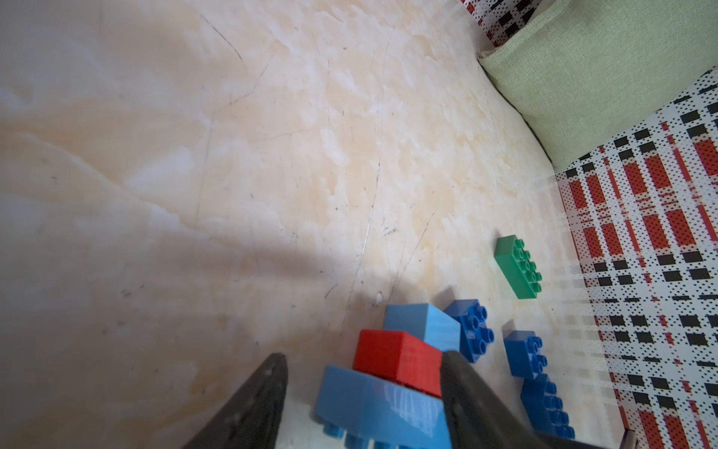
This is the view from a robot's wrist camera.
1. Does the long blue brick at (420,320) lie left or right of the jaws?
right
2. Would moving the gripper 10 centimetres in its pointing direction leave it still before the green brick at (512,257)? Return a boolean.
true
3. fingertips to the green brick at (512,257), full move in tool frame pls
right by 15.8 centimetres; down by 6.3 centimetres; forward by 15.9 centimetres
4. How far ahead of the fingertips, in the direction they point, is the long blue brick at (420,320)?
approx. 3.7 centimetres
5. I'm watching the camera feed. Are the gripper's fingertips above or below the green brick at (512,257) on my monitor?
below
